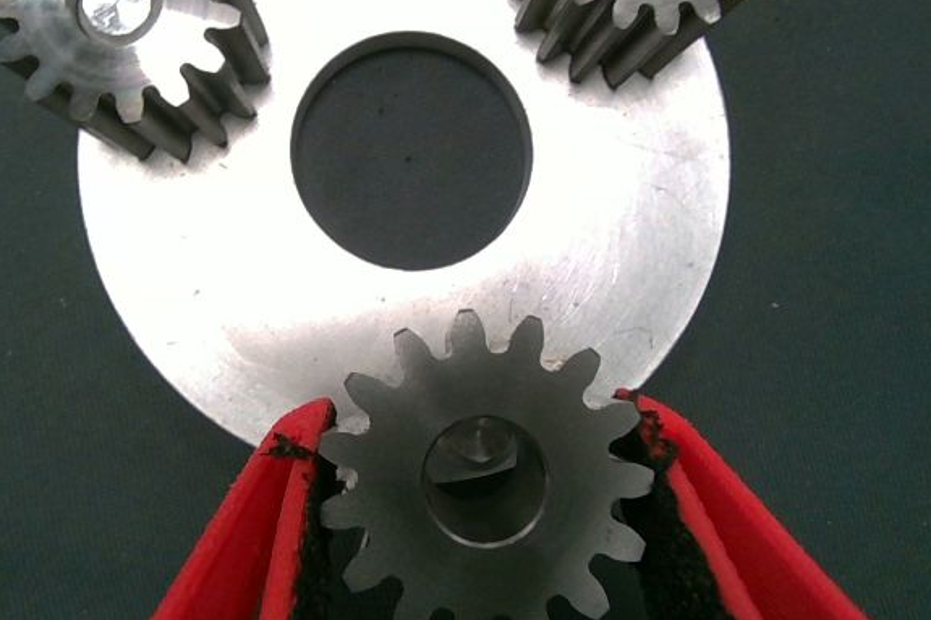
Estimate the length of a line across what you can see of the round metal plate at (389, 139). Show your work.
Actual span ≈ 13.4 cm
Edge pixels: (80, 181), (719, 96)
Apparent span = √((719 − 80)² + (181 − 96)²) = 645 px
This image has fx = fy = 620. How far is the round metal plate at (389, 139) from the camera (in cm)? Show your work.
Distance = focal length × actual span ÷ apparent span = 620 × 13.4 ÷ 645 = 12.9 cm
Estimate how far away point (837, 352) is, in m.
0.138
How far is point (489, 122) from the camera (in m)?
0.135
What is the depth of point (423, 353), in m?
0.078
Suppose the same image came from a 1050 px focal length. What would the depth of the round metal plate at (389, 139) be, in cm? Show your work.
Distance = focal length × actual span ÷ apparent span = 1050 × 13.4 ÷ 645 = 21.8 cm
